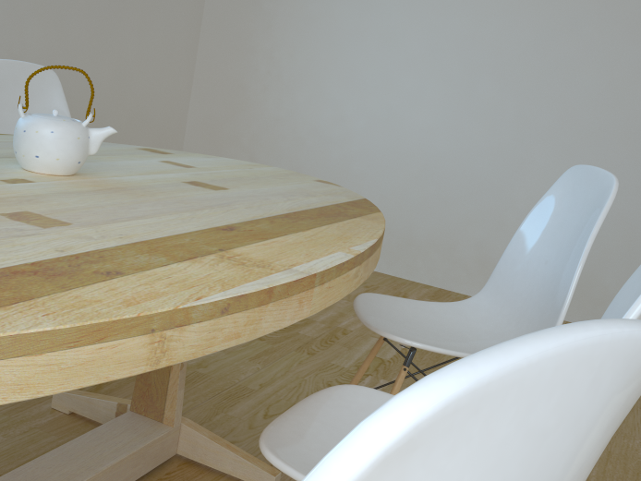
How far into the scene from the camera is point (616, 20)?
161 inches

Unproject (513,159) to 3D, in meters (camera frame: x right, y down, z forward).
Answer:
(1.01, -0.43, 4.35)

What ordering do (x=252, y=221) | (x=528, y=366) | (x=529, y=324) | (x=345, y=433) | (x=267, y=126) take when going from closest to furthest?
1. (x=528, y=366)
2. (x=345, y=433)
3. (x=252, y=221)
4. (x=529, y=324)
5. (x=267, y=126)

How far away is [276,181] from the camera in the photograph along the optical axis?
2.06 m

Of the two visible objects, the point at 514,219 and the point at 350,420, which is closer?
the point at 350,420

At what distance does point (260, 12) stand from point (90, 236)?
12.9ft

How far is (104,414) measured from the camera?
84.6 inches

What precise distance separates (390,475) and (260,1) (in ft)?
15.6

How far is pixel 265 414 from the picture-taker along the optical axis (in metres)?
2.46

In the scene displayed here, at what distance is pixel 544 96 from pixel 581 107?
7.4 inches

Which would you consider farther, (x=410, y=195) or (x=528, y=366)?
(x=410, y=195)

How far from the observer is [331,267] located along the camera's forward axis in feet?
3.93

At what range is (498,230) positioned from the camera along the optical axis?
174 inches

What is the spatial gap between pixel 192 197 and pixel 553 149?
3.07 meters

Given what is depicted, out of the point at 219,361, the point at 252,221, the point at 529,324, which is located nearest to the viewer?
the point at 252,221

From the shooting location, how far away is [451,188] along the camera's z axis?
4487 mm

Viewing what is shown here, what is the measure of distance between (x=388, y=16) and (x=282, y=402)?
105 inches

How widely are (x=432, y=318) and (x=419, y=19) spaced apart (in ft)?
9.02

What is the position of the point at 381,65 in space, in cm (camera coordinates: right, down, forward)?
(34, -98, 455)

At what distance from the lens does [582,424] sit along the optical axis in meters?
0.38

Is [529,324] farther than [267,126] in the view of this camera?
No

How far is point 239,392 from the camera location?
258cm

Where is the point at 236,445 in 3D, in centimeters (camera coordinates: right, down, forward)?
(-23, 55, 222)
